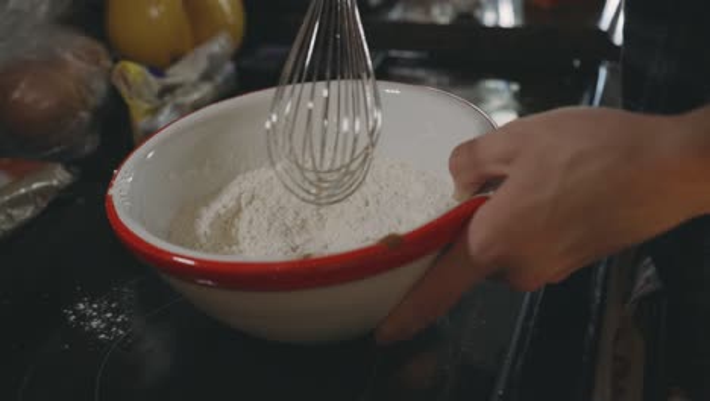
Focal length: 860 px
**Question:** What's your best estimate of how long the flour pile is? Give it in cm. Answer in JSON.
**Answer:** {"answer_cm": 20}

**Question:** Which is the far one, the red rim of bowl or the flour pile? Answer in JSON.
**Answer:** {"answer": "flour pile"}

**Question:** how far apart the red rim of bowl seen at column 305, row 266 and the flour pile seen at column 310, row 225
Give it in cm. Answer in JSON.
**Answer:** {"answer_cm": 13}

